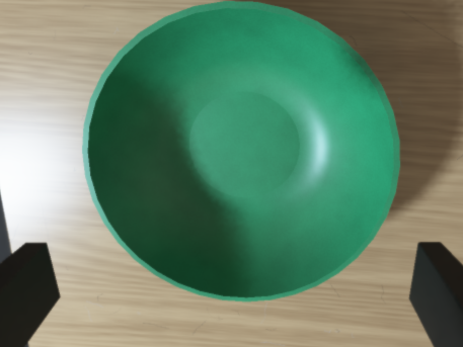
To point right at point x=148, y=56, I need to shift 49 mm to the left and 48 mm up.
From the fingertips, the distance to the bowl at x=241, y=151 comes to 135 mm.
